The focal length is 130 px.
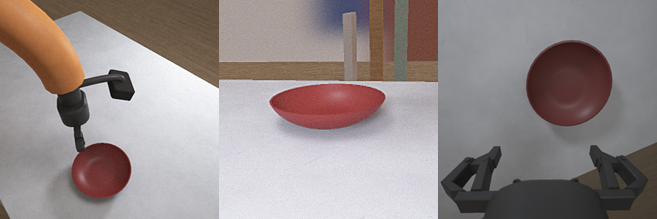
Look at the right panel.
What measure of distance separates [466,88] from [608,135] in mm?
338

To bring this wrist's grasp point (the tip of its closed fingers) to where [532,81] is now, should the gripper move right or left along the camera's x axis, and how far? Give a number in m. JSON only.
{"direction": "left", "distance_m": 0.027}

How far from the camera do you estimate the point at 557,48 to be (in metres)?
0.224

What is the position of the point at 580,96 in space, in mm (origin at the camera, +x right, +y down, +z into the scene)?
(69, -28, 274)

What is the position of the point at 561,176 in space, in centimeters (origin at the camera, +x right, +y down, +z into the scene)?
(3.9, 18.6, 35.9)

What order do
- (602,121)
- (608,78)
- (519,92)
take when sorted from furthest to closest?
(602,121)
(519,92)
(608,78)

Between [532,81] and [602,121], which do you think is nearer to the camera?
[532,81]

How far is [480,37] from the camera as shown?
23.7 cm

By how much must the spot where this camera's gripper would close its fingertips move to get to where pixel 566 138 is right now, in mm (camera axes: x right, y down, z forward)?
(49, 31, 183)

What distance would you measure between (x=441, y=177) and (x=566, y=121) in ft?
1.257

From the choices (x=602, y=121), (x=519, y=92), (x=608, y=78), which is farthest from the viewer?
(x=602, y=121)

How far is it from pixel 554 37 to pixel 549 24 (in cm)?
2.2

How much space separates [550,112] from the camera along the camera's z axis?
272mm

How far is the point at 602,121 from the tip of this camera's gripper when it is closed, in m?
0.212

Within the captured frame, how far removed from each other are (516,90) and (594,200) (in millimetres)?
242

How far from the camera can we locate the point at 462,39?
23.9 cm

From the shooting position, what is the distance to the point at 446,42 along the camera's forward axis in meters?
0.240

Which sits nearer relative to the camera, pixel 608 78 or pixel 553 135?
pixel 608 78

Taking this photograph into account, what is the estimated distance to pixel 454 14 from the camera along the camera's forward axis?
0.225 metres

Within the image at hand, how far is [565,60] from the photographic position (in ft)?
0.805

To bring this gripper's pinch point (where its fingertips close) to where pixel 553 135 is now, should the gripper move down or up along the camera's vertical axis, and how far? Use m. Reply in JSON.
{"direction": "down", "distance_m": 0.022}

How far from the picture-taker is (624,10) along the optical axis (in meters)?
0.224

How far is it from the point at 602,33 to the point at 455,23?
0.266m

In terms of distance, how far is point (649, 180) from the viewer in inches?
52.02

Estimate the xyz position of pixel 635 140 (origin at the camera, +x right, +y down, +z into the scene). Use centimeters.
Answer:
(21.7, 7.8, 31.9)

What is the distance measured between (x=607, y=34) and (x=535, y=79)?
15.4cm

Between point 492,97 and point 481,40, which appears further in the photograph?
point 492,97
